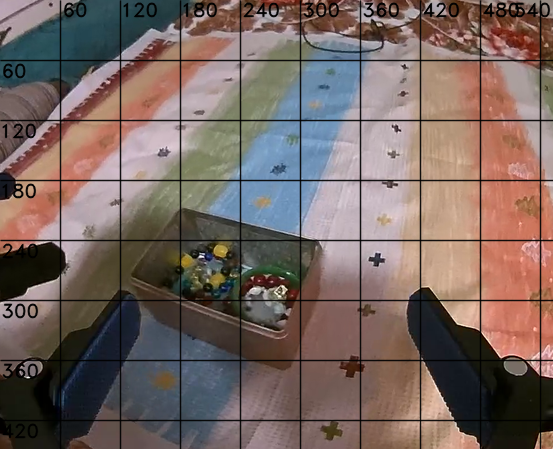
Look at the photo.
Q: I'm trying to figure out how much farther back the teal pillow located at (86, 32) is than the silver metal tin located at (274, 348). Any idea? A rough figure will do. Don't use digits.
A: forty-eight centimetres
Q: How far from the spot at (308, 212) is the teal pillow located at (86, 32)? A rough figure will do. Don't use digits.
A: eighty-one centimetres
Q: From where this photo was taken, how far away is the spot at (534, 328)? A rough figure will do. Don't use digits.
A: twenty-six centimetres
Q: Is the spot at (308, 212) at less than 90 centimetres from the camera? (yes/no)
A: yes
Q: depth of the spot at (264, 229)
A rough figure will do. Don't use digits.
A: thirty centimetres
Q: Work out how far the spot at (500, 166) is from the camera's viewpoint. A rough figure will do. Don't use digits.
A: forty centimetres
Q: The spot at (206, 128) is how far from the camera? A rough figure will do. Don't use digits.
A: fifty-three centimetres
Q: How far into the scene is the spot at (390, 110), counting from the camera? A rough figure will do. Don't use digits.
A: fifty centimetres
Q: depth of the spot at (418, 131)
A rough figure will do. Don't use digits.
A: forty-six centimetres
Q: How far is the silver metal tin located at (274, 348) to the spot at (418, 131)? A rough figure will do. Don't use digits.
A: thirty-seven centimetres
